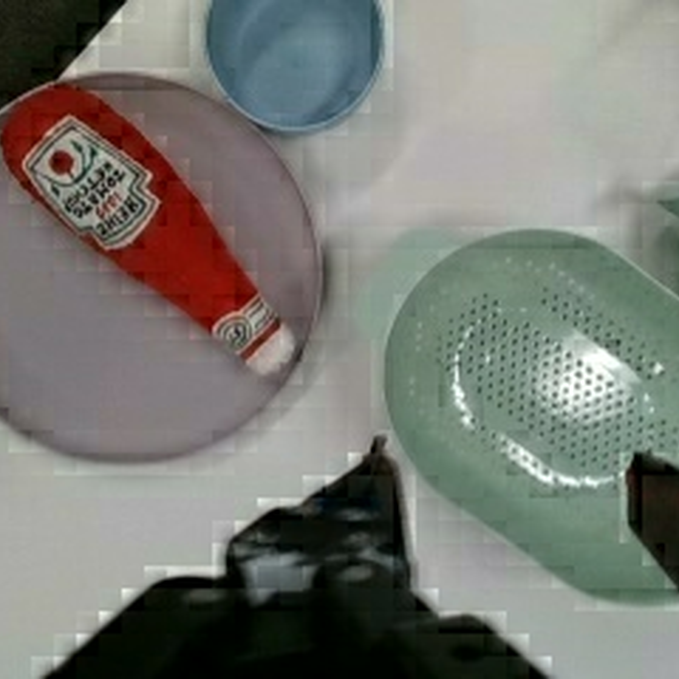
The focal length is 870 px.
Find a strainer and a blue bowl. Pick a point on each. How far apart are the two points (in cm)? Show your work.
Strainer: at (587, 405), depth ≈ 56.2 cm
Blue bowl: at (295, 55), depth ≈ 57.0 cm
Difference across the image ≈ 29.6 cm
Depth difference = 57.0 - 56.2 = 0.8 cm
Distance = √(difference across the image² + depth difference²) = √(29.6² + 0.8²) = 29.6 cm
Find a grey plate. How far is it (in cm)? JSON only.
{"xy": [46, 323], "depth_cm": 57.0}
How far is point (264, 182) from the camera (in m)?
0.57
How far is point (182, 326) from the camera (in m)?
0.57
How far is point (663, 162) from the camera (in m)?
0.59
